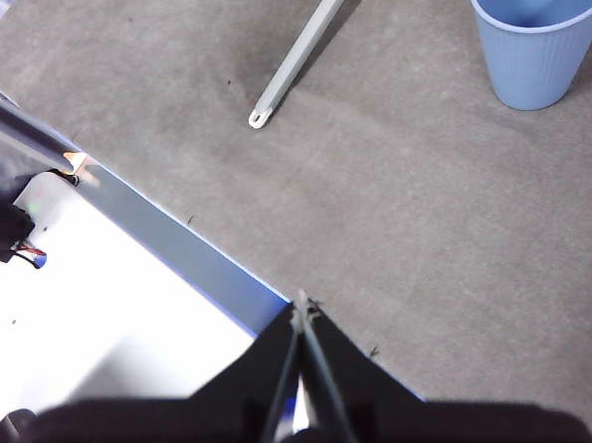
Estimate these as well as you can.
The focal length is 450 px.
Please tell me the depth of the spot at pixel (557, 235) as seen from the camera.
31.4 cm from the camera.
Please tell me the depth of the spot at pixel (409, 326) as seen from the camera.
33.1 cm from the camera.
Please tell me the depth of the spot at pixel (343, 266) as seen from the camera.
36.6 cm from the camera.
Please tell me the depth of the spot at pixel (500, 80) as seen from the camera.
32.9 cm from the camera.
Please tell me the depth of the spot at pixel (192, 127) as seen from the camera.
47.8 cm from the camera.
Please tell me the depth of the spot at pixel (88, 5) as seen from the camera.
62.4 cm from the camera.
